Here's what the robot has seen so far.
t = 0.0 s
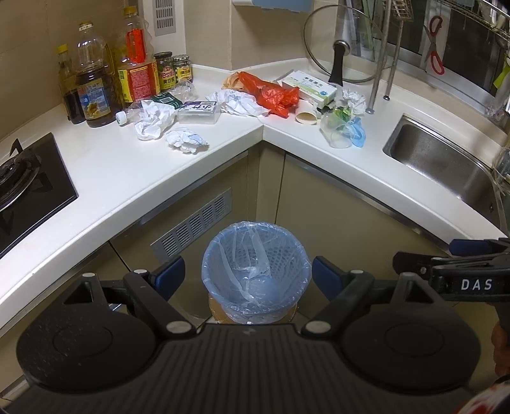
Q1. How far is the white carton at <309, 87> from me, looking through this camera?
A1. 51.2 centimetres.

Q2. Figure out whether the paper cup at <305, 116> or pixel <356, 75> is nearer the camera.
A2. The paper cup at <305, 116>.

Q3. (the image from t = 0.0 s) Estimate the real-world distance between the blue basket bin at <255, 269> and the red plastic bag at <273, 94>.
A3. 49.2 centimetres.

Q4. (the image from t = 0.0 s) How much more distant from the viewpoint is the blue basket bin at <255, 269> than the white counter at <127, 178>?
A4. 33.0 centimetres.

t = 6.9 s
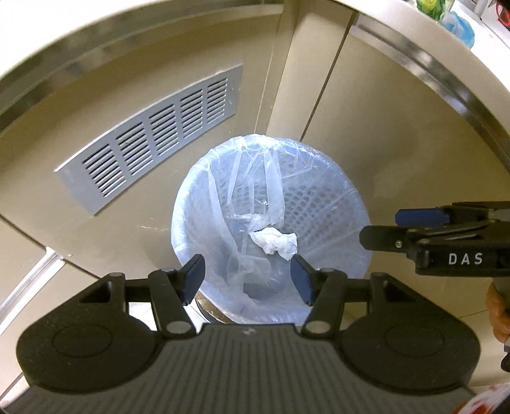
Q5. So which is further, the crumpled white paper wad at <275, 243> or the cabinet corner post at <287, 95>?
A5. The crumpled white paper wad.

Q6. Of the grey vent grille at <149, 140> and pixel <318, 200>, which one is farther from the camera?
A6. Pixel <318, 200>.

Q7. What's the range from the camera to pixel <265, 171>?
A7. 35.7 centimetres.

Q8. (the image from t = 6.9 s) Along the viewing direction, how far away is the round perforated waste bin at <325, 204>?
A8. 35.5 centimetres.

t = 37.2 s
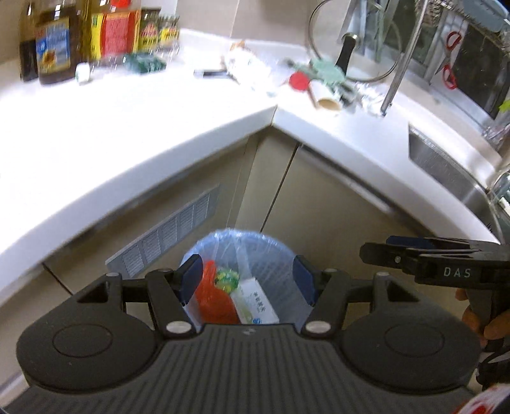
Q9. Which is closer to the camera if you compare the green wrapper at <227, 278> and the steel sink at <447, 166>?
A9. The green wrapper.

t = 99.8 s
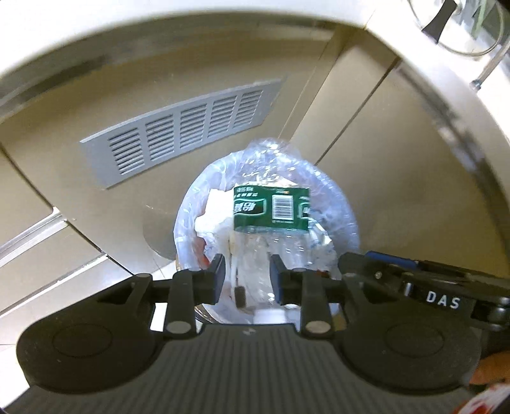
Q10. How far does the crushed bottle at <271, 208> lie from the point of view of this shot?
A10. 27.3 centimetres.

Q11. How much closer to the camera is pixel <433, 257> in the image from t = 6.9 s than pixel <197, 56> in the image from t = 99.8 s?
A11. 6.7 centimetres.

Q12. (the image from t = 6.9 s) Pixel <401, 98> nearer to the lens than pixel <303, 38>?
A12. Yes.

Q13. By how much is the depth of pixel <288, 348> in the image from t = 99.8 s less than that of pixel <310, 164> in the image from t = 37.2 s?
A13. 34.8 centimetres.

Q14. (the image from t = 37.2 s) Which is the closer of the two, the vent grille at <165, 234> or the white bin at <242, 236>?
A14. The vent grille.

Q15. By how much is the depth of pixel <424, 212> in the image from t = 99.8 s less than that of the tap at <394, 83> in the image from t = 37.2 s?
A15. 18.0 centimetres.

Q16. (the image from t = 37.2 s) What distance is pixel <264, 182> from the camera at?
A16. 49.0 centimetres.

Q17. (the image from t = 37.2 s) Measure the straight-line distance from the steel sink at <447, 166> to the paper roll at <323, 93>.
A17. 56.3 centimetres.

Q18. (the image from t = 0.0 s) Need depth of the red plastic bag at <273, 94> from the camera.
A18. 49.7 centimetres.

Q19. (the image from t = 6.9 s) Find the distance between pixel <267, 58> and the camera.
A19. 27.5 centimetres.

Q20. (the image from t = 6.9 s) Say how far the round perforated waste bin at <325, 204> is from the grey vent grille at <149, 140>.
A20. 26.6 centimetres.

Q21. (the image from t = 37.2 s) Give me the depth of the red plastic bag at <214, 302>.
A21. 43.7 centimetres.

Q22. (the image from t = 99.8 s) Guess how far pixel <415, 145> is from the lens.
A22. 24.7 centimetres.

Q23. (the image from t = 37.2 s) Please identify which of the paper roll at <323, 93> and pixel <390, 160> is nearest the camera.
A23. Pixel <390, 160>.

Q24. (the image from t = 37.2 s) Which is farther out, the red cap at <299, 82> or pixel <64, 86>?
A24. The red cap at <299, 82>.

